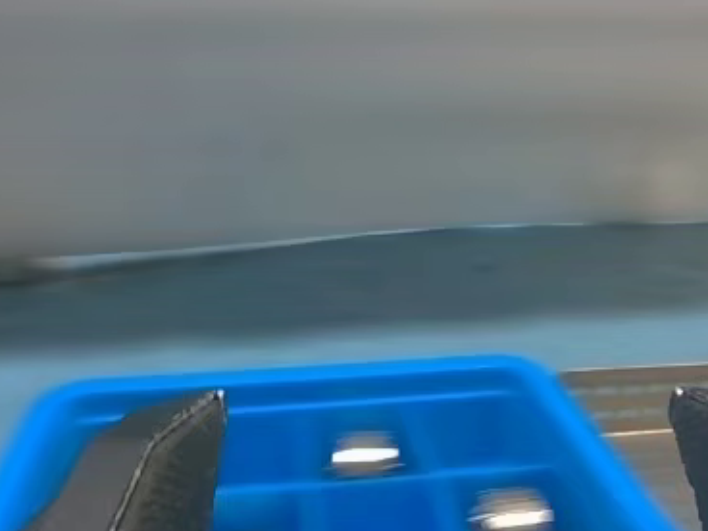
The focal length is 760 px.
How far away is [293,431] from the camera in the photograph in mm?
331

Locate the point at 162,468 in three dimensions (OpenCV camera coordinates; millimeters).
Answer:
(-20, 22, 79)

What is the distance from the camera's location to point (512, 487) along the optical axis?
0.296 meters

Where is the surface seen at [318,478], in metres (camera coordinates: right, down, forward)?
(-0.015, 0.091, 0.316)

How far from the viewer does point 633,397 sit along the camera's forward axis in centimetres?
39.2

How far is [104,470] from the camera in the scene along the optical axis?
0.075m

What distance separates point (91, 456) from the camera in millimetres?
78

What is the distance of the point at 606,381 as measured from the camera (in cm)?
38.9

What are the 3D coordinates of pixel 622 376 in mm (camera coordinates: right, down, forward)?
(140, 58, 389)

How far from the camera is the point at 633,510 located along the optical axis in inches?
9.57

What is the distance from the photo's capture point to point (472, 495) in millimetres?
291

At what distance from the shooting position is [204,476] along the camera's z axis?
3.66 inches
